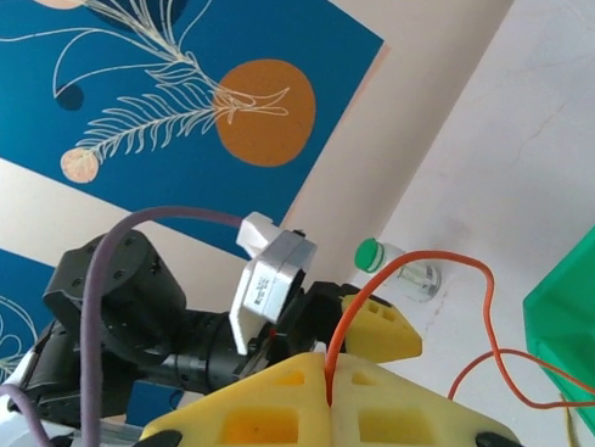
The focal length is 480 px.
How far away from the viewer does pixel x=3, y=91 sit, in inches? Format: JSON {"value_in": 24.7}
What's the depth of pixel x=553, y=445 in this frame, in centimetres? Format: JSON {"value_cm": 39.9}
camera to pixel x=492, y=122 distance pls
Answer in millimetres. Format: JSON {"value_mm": 632}
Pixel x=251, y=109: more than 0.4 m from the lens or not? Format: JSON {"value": true}
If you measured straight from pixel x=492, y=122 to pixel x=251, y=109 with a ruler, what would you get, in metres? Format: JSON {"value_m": 0.345}
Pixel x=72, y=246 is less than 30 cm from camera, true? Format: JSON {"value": false}
